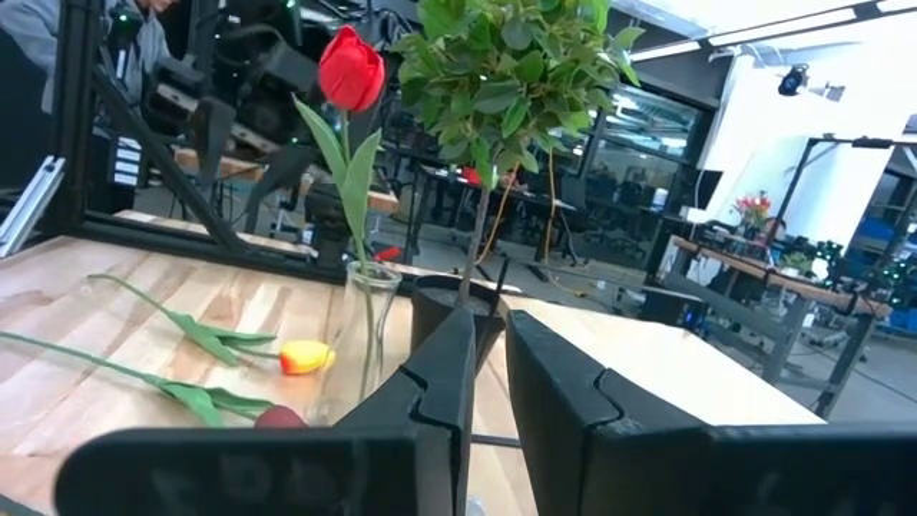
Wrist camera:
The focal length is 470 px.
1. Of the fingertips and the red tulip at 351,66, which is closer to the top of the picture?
the red tulip at 351,66
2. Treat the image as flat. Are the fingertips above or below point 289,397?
above
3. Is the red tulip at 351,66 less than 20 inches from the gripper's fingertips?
yes
